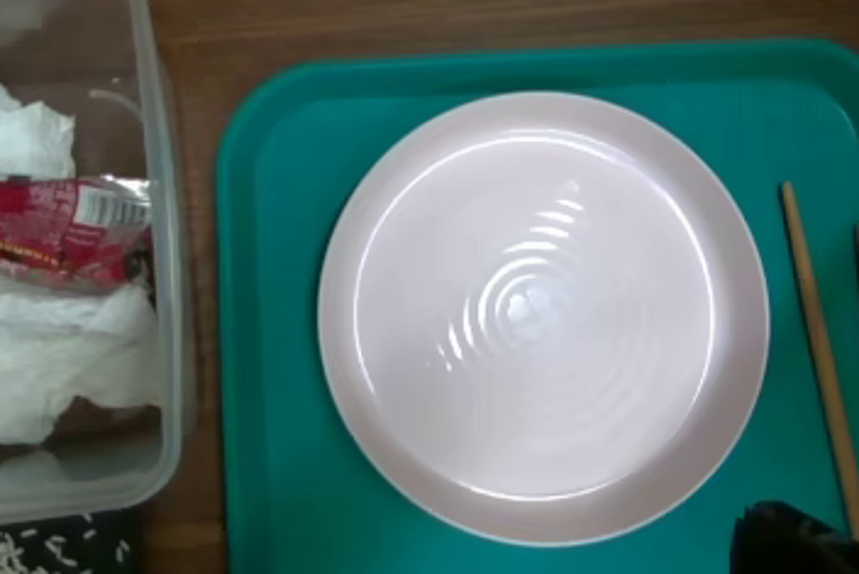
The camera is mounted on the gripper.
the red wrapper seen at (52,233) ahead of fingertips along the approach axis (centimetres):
21.9
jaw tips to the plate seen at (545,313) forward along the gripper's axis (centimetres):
23.0
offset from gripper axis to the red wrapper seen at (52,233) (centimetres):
12.3 to the left, 6.1 down
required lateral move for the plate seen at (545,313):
right
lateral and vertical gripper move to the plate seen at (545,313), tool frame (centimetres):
8.2 to the right, 10.5 down
